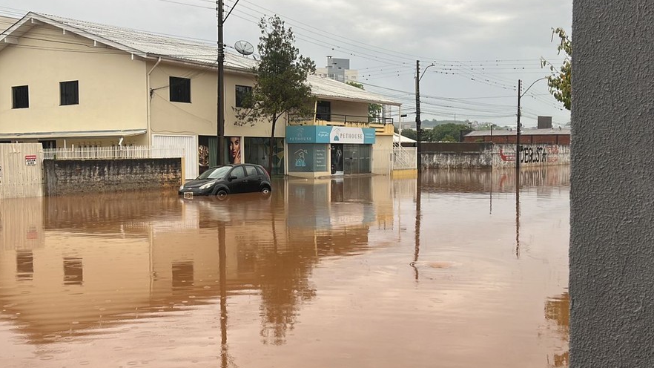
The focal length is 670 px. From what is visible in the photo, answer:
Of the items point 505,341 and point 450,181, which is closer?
point 505,341

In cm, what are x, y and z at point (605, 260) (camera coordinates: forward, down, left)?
(235, 26, -96)

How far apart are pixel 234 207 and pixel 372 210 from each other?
4.31 m

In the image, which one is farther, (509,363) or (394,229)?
(394,229)

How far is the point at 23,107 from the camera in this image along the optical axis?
35.2 meters

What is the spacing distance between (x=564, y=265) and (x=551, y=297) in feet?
8.17

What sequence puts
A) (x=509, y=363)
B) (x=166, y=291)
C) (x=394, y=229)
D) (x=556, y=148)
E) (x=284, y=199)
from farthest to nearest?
(x=556, y=148) → (x=284, y=199) → (x=394, y=229) → (x=166, y=291) → (x=509, y=363)

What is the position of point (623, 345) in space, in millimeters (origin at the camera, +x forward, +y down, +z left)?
(2338, 551, -1009)

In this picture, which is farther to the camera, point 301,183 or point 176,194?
point 301,183

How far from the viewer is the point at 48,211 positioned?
1991 cm

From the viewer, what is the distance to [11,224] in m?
16.5

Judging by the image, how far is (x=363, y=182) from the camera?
38215 millimetres

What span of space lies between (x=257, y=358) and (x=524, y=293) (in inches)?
171

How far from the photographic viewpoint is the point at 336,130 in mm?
43633

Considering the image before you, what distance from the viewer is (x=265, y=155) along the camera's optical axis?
40.8 m

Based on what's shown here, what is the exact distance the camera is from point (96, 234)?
14.6 m

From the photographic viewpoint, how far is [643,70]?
90.6 inches

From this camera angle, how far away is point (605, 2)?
2385 millimetres

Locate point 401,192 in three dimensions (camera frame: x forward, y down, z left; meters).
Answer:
(29.57, 0.37, -3.25)

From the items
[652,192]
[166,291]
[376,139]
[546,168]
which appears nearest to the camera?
[652,192]

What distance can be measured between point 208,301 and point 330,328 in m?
1.93

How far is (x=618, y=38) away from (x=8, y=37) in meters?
37.6

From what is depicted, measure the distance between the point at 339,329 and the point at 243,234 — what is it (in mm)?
7671
